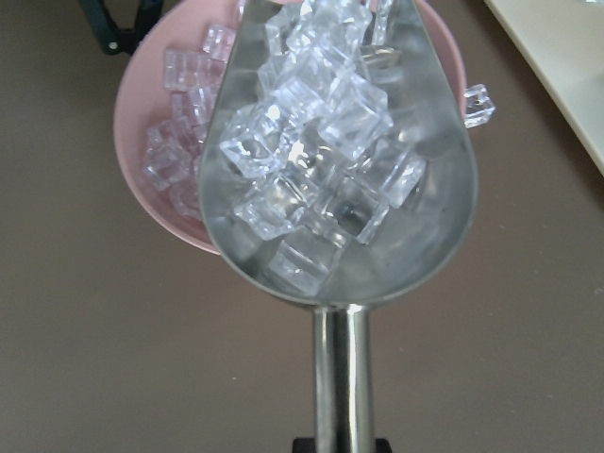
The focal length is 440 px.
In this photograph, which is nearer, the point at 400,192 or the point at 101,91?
the point at 400,192

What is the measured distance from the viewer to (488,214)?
1.018 feet

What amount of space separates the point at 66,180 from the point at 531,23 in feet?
1.33

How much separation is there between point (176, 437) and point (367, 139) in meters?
0.23

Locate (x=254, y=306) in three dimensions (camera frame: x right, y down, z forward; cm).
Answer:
(-3.4, 5.7, 30.8)

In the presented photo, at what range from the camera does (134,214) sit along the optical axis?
34.4 cm

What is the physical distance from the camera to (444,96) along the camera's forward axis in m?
0.21

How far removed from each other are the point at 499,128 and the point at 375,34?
0.558 ft

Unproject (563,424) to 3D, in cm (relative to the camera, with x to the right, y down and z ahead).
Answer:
(15.7, 12.0, 26.2)

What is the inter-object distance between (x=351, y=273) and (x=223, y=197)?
2.21 inches

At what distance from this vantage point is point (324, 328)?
11.6cm

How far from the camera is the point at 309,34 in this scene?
19.3 cm

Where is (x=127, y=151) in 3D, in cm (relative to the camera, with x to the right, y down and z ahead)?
(-10.3, -4.3, 25.5)

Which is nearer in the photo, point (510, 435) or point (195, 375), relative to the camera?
point (510, 435)

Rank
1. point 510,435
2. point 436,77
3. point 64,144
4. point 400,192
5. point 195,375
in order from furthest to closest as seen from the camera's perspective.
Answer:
point 64,144
point 195,375
point 510,435
point 436,77
point 400,192

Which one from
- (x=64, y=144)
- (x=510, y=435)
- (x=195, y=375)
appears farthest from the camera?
(x=64, y=144)

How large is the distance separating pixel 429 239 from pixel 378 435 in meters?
0.16

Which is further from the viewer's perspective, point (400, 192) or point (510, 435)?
point (510, 435)

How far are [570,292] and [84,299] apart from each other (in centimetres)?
34.1

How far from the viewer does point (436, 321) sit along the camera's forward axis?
0.29 metres

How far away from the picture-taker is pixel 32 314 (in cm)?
32.5

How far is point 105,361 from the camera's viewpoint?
0.31m

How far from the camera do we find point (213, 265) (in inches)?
12.66
